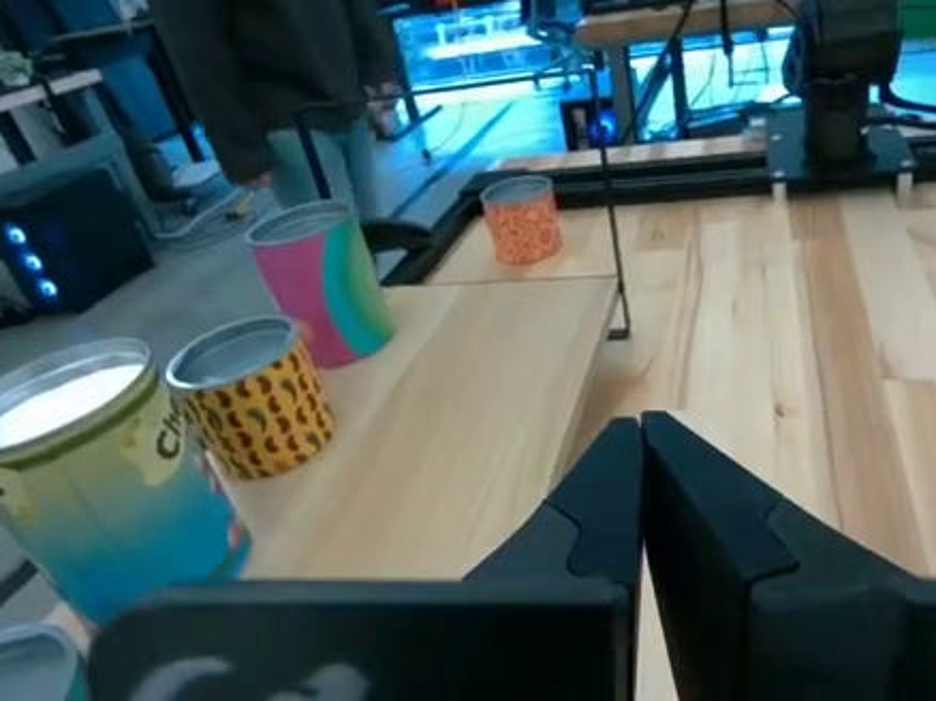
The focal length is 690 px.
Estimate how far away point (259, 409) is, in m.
0.322
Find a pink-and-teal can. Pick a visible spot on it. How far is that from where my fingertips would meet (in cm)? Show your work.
Where the fingertips would meet: at (634, 445), depth ~ 11.0 cm
Pink-and-teal can: at (315, 259), depth ~ 38.4 cm
Ahead = object depth - fingertip depth = 38.4 - 11.0 = 27.4 cm
Right of the fingertips ~ -15.2 cm
Down from the fingertips ~ -5.5 cm
Distance = sqrt(ahead**2 + right**2 + down**2) = sqrt(27.4**2 + (-15.2)**2 + (-5.5)**2) = 31.8 cm
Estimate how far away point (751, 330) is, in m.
0.460
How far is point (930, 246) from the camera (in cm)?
51.7
